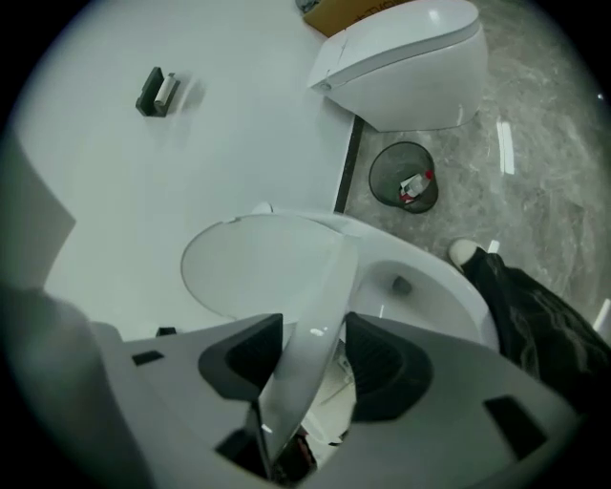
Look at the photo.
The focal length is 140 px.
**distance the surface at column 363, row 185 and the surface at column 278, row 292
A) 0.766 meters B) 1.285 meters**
A)

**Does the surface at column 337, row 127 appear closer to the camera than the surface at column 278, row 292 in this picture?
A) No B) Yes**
A)

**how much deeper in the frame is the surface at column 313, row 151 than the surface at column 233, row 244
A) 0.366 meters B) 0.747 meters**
A)

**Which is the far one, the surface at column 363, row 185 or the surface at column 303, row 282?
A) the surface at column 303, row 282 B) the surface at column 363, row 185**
B)

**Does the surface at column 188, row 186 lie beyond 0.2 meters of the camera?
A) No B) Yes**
B)

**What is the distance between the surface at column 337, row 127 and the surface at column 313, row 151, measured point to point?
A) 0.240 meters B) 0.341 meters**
A)

